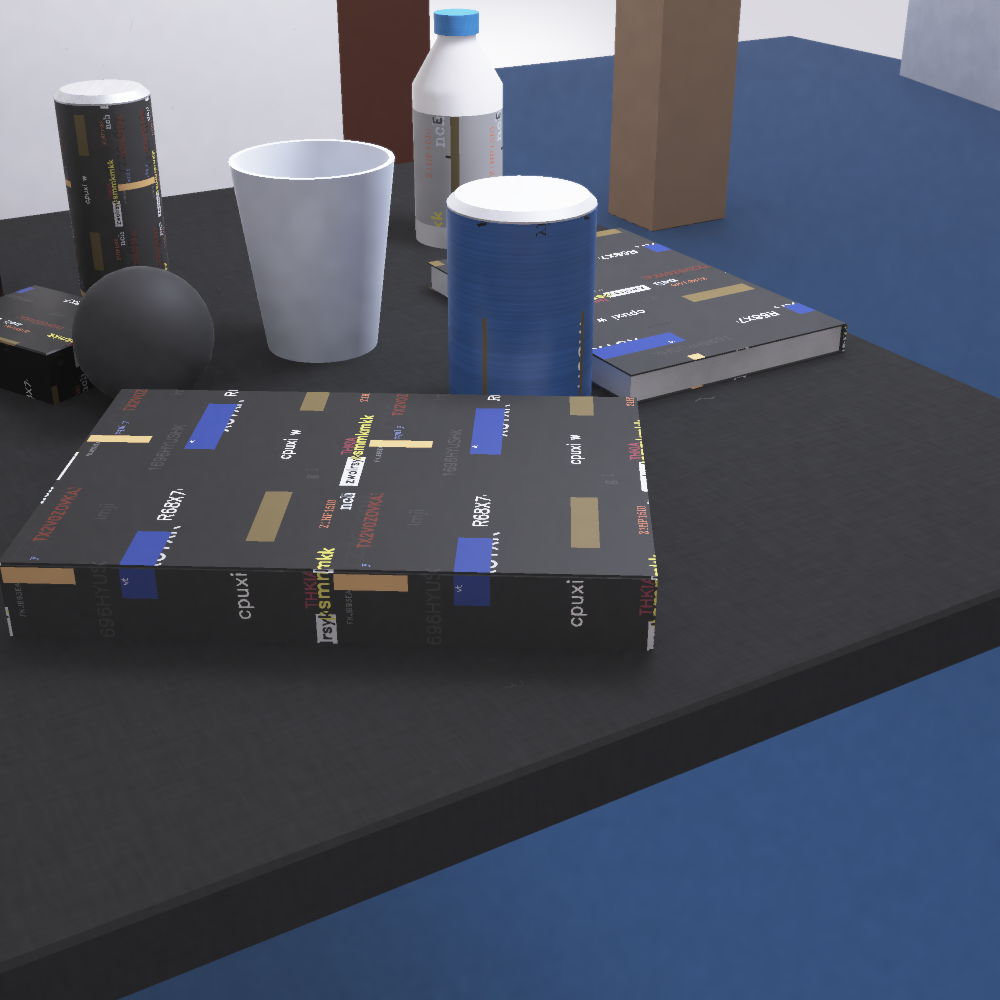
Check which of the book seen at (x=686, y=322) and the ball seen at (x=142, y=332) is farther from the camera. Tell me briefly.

The book is farther.

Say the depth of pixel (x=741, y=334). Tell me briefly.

The camera is 0.780 m from pixel (x=741, y=334).

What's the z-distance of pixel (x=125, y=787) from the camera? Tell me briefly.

0.459 m or so.

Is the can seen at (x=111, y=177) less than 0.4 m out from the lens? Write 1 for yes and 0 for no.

0

